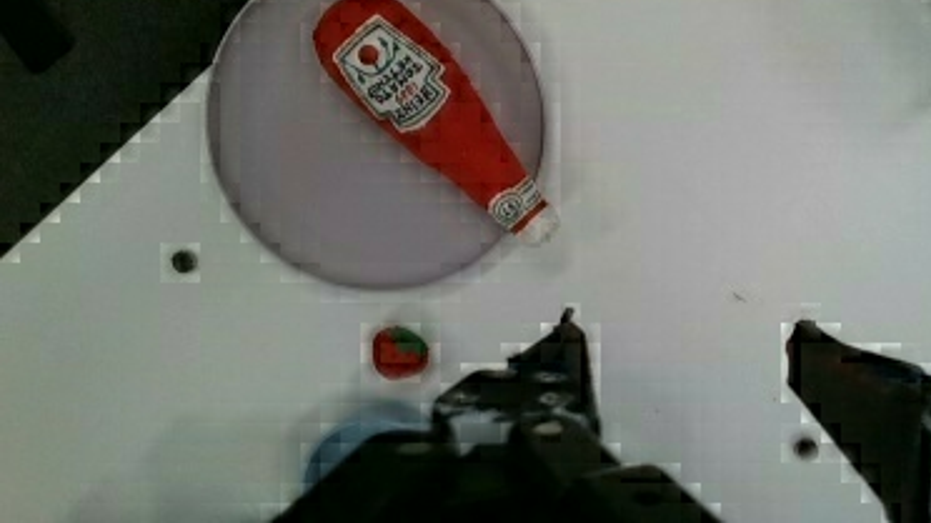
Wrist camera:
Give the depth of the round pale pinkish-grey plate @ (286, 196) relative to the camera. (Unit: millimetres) 584 mm
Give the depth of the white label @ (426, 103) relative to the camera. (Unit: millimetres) 528 mm
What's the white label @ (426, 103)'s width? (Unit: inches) 2.0 in
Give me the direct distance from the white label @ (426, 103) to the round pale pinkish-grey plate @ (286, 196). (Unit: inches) 5.6 in
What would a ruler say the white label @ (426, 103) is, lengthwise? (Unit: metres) 0.076 m
